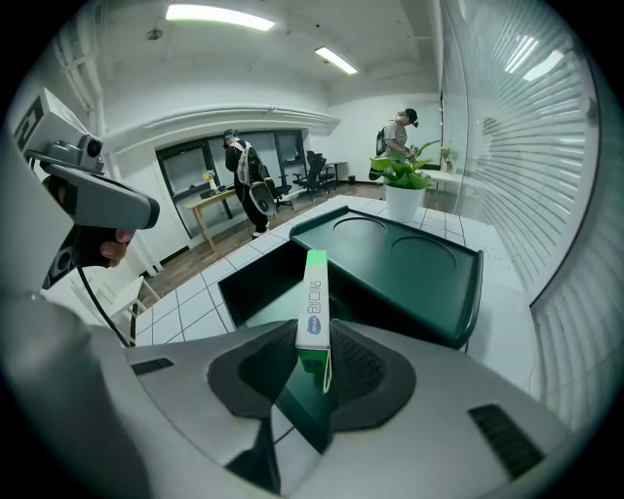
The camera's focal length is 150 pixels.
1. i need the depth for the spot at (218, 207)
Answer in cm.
270.3 cm
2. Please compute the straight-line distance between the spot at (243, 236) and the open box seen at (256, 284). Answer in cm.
236.4 cm
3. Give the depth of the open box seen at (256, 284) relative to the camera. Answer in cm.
21.3 cm
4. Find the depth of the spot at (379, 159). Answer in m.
0.292 m
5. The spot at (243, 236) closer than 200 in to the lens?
yes
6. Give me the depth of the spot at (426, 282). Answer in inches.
4.9 in
